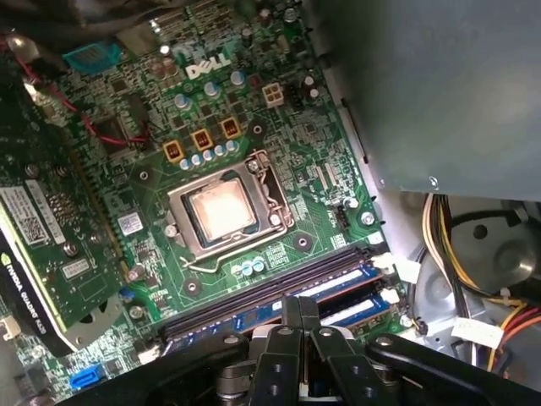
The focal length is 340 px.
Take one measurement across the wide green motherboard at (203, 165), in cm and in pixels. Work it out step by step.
Actual size ≈ 17.5 cm
Endpoints: (16, 234), (338, 116)
Apparent size = √((338 - 16)² + (234 - 116)²) = 343 px
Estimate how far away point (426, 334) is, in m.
0.217
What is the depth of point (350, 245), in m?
0.211
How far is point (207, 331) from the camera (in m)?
0.196
